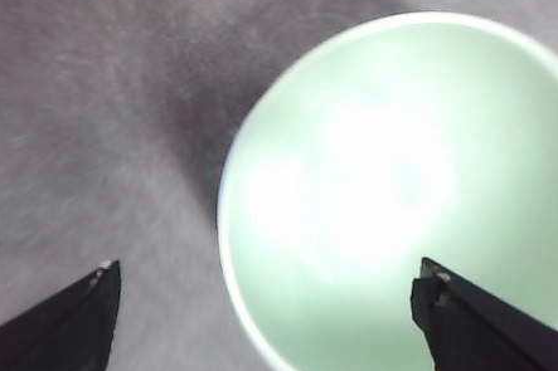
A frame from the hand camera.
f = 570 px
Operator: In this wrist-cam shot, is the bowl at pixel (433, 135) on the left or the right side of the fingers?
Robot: right
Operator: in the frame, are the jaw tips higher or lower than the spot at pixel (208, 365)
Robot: higher
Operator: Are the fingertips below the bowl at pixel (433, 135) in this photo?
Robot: yes
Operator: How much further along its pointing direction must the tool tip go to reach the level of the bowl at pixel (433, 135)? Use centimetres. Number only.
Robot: 14
